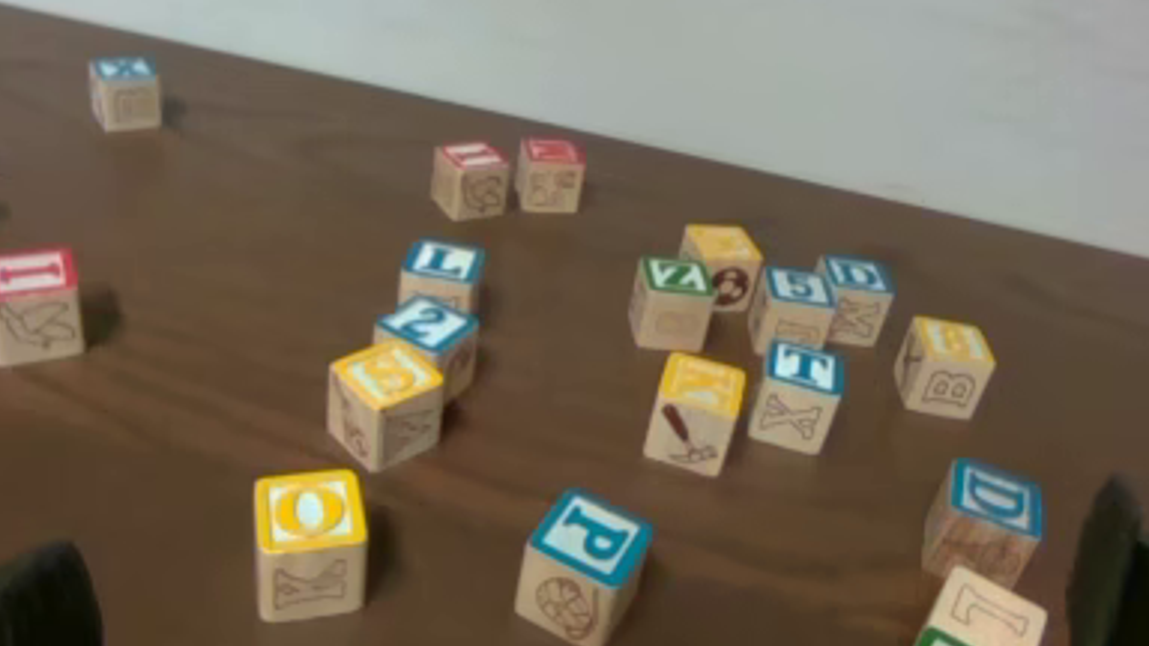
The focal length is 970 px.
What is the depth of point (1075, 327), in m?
0.515
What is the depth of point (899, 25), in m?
0.563
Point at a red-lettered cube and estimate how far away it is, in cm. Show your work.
Position in the image: (31, 279)
Endpoints: (26, 251), (39, 361)
Size in pixels = sqrt((39 - 26)^2 + (361 - 251)^2) = 111 px
True size: about 4.1 cm
Depth = focal length * true size / size in pixels = 970 * 4.1 / 111 = 35.8 cm
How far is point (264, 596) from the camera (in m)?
0.274
